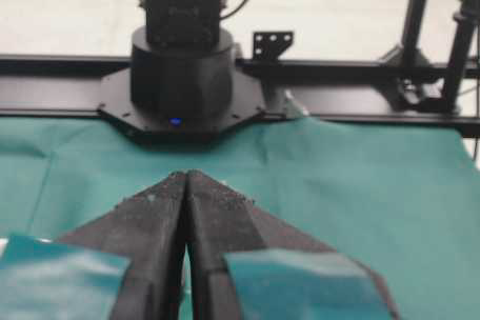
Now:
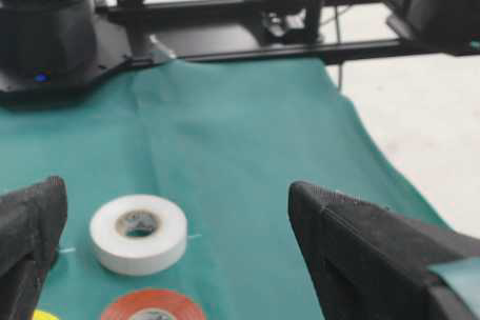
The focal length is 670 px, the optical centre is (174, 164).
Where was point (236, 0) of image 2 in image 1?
[371, 64]
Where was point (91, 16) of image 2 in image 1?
[230, 66]
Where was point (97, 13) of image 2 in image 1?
[235, 64]
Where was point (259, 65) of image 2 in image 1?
[393, 131]
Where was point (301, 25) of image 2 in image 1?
[438, 95]
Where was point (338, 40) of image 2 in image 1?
[477, 113]
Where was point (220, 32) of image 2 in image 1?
[352, 93]
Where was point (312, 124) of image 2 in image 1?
[445, 196]
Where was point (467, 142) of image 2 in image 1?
out of view
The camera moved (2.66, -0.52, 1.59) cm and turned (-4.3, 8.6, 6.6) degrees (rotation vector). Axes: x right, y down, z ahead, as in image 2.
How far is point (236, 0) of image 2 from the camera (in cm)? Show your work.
Same point in image 1: (371, 64)
Lens distortion: small
With the camera's turn undone = (371, 64) rotated by (4.3, -8.6, -6.6) degrees = (253, 0)
Disparity in x = 253 - 236 = 17 px
Pixels from centre = 253 - 174 = 79 px
Depth = (focal length * move right - pixels from centre * move ahead) / disparity = (670 * 2.66 - 79 * 1.59) / 17 = (1782.2 - 125.61) / 17 = 1656.59 / 17 = 97.4 cm
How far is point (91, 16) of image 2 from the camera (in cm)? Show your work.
Same point in image 1: (230, 66)
Lens distortion: small
With the camera's turn undone = (230, 66) rotated by (4.3, -8.6, -6.6) degrees = (115, 14)
Disparity in x = 115 - 91 = 24 px
Pixels from centre = 115 - 174 = -59 px
Depth = (focal length * move right - pixels from centre * move ahead) / disparity = (670 * 2.66 - (-59) * 1.59) / 24 = (1782.2 - (-93.81)) / 24 = 1876.01 / 24 = 78.2 cm
